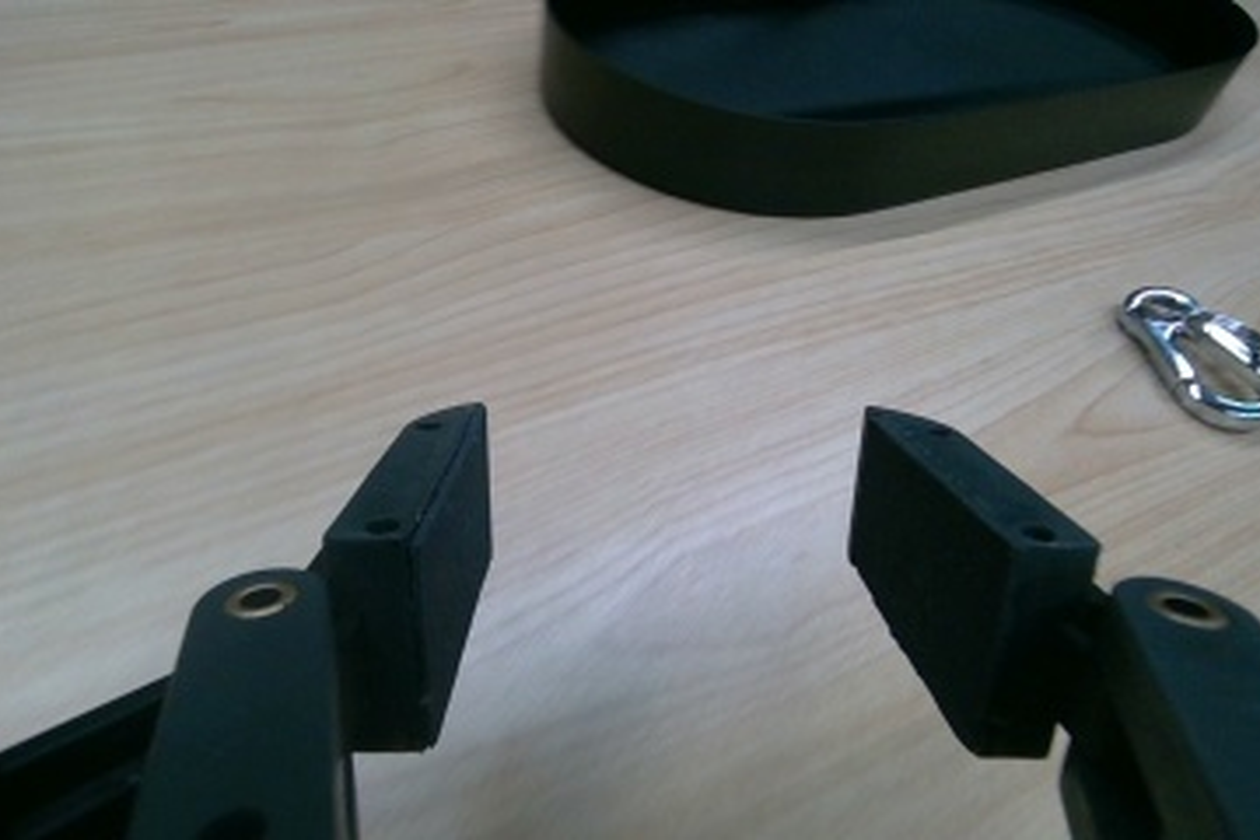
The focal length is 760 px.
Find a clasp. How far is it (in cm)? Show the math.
Position in the image: (1209, 355)
Edge pixels: (1168, 391), (1237, 321)
Apparent size = √((1237 − 1168)² + (391 − 321)²) = 98 px
True size ≈ 2.4 cm
Distance = focal length × true size ÷ apparent size = 760 × 2.4 ÷ 98 = 18.6 cm
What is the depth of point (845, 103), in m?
0.282
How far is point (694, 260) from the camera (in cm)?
21.4
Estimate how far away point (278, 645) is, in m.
0.061
